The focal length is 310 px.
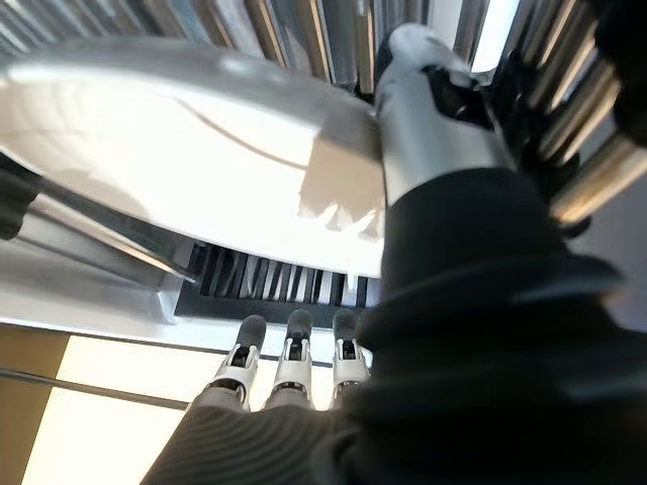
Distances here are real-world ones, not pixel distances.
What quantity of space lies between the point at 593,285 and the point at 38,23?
6.43 inches

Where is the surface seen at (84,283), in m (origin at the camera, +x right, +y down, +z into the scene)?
(-0.157, 0.025, 0.208)

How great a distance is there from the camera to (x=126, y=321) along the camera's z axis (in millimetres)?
241

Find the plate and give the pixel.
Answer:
[202,153]

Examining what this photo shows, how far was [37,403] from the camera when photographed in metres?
0.371

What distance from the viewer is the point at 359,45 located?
0.315 ft

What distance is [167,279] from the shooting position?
0.272 metres

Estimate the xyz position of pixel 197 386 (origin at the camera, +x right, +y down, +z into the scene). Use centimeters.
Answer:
(-13.0, 15.3, 33.5)

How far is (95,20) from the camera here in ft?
0.328

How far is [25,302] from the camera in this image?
176 millimetres

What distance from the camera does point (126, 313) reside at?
9.41 inches

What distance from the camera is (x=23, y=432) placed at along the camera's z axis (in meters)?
0.360
